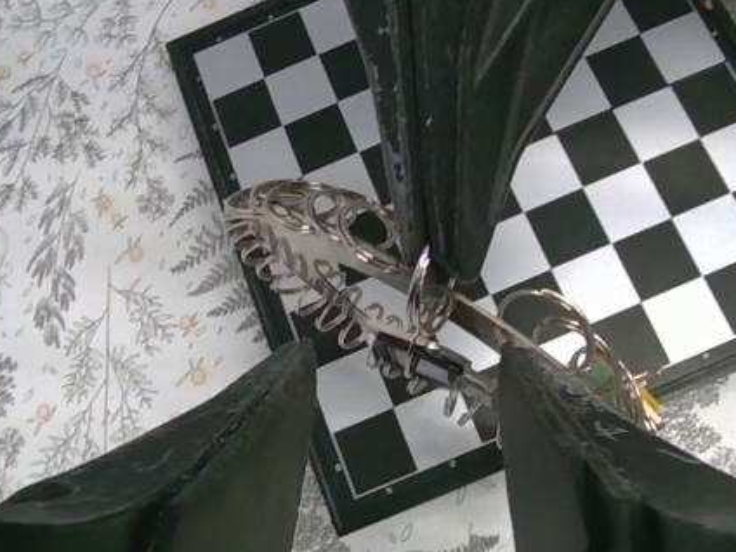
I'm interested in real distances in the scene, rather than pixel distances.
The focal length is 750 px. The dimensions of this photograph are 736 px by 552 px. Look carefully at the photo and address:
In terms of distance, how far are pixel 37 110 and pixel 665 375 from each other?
1.398 feet

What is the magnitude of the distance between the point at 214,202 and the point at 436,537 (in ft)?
0.777

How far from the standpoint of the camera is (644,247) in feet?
1.294

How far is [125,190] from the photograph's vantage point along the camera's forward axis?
479 mm

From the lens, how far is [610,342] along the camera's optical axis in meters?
0.385

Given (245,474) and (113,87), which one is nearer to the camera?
(245,474)

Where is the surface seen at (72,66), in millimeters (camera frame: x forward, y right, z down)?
(509, -198, -140)

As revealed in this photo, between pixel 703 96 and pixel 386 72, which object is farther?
pixel 703 96

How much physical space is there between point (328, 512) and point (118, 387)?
0.150 metres

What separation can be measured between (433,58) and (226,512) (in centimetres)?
8.0

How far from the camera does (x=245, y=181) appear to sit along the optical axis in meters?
0.444

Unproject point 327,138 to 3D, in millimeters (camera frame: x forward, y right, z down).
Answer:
(442, -24, -81)

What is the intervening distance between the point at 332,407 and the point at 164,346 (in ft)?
0.378

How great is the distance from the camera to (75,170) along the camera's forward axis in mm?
489

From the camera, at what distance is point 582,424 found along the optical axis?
0.099 m

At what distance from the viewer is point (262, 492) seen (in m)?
0.096

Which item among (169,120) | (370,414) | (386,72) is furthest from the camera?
(169,120)

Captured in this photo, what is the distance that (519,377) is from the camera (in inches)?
4.67

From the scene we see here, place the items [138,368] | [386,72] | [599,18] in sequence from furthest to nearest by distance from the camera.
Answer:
[138,368]
[599,18]
[386,72]

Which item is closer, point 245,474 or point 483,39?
point 245,474

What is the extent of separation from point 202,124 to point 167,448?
39.3 centimetres

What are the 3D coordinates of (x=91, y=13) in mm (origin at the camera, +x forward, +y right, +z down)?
(518, -189, -180)

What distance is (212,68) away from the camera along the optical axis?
46.8cm
